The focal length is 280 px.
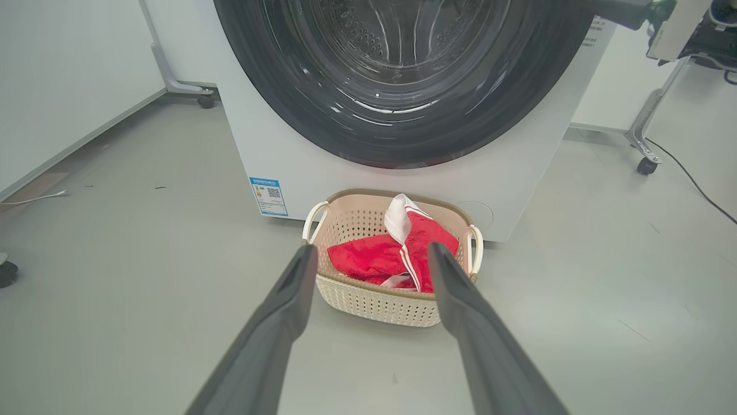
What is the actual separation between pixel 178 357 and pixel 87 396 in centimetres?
10.4

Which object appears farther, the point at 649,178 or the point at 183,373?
the point at 649,178

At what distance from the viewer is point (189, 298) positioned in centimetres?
43.1

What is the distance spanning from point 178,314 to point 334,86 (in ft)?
1.326

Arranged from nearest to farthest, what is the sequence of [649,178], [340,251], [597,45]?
[597,45] < [340,251] < [649,178]

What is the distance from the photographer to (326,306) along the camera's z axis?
18.90 inches

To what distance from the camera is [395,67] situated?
15.55 inches

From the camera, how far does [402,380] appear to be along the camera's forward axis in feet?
1.380

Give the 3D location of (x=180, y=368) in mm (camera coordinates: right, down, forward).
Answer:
(-253, 199, 370)

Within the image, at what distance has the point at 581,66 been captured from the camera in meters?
0.329

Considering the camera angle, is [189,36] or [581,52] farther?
[189,36]

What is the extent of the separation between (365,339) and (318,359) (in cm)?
8.0

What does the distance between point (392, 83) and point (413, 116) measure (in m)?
0.057

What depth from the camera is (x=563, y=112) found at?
14.49 inches

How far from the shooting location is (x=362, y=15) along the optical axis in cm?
37.1

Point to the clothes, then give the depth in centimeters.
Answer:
[374,259], 44.6 centimeters

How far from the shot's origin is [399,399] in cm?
40.4

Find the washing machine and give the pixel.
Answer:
(346, 179)

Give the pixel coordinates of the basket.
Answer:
(374, 302)

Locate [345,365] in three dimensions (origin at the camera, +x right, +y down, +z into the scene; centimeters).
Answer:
(-3.6, 21.8, 42.3)
